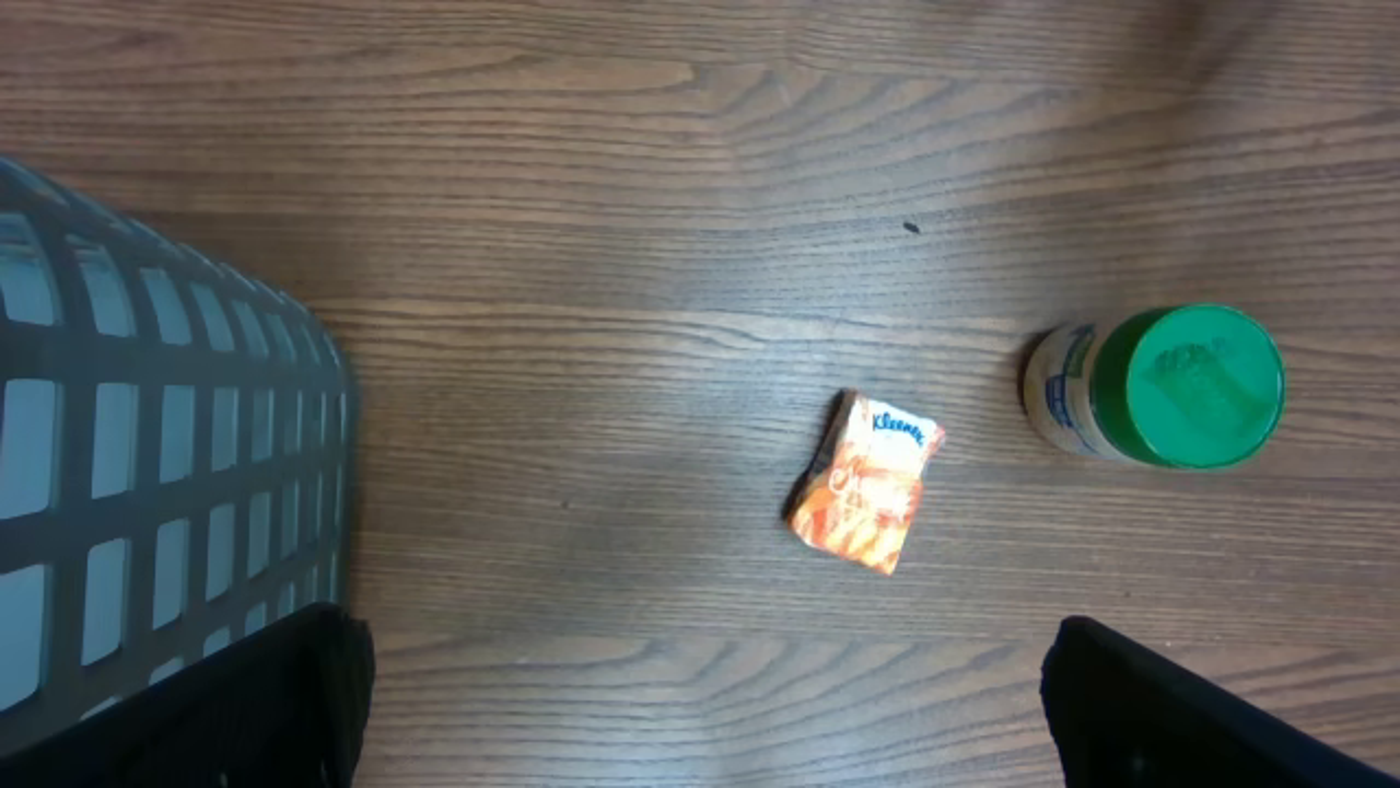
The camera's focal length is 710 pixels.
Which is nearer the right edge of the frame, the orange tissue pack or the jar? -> The jar.
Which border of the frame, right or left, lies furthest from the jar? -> Left.
